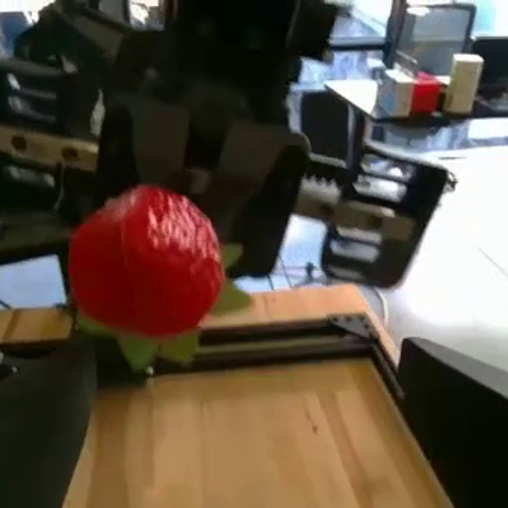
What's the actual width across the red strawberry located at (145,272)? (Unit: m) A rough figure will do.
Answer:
0.03 m
